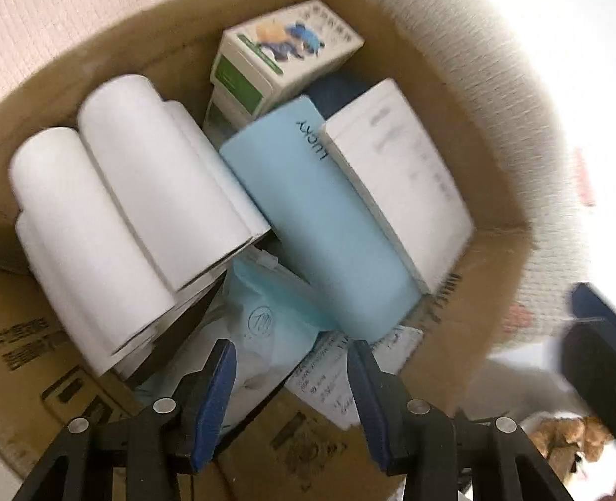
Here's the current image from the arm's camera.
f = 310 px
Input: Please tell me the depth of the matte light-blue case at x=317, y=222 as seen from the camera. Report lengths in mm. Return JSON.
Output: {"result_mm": 145}
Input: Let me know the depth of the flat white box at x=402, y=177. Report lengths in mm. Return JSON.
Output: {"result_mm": 155}
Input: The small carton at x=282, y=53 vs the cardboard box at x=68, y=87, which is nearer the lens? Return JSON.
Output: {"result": "cardboard box"}
